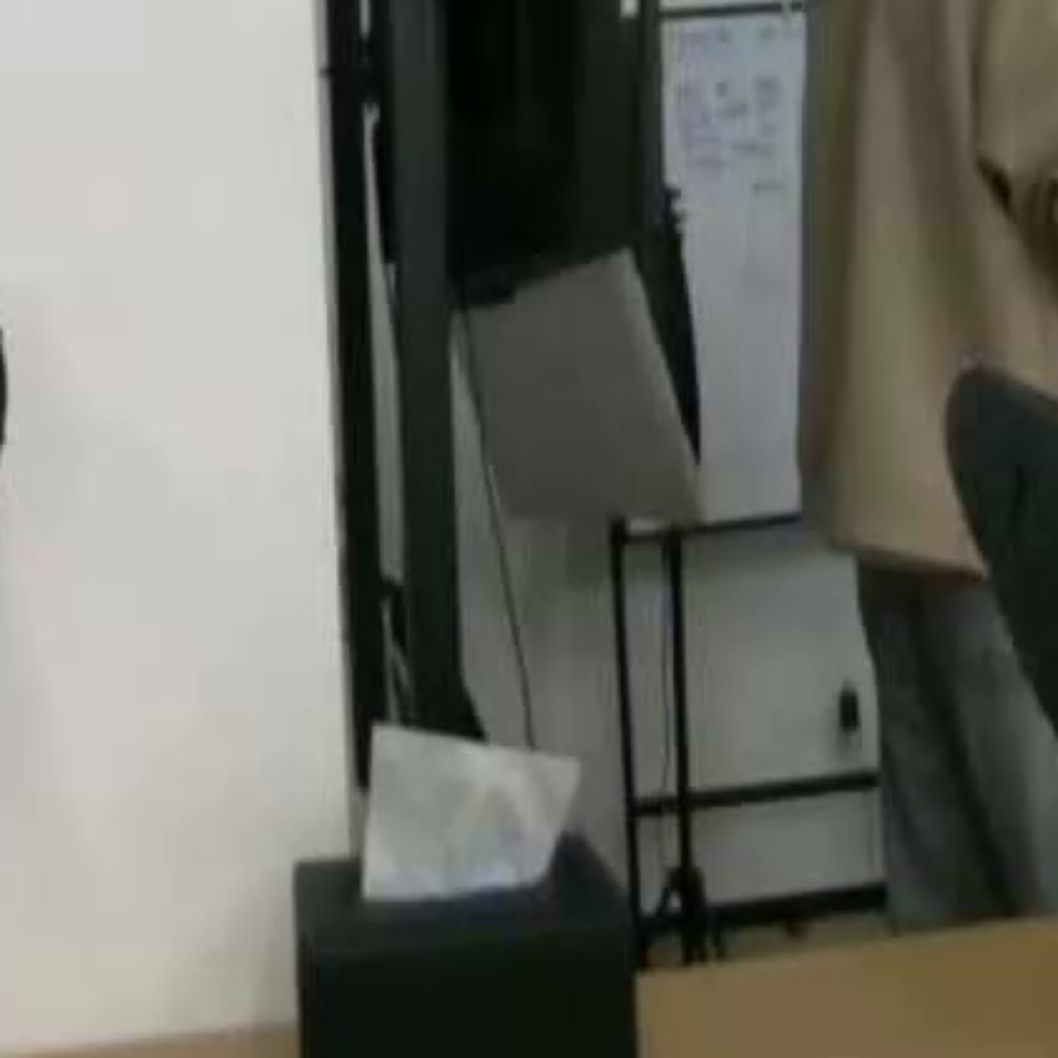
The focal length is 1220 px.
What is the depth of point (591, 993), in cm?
70.7
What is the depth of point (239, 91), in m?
0.87
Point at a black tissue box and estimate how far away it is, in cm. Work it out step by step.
Pixel: (483, 1011)
Edge pixels: (299, 1006), (632, 975)
Span in pixels = sqrt((632 - 299)**2 + (1006 - 975)**2) = 334 px
True span ~ 19.5 cm
Depth = focal length * true span / span in pixels = 1220 * 19.5 / 334 = 71.2 cm
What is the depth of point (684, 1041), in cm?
78.6
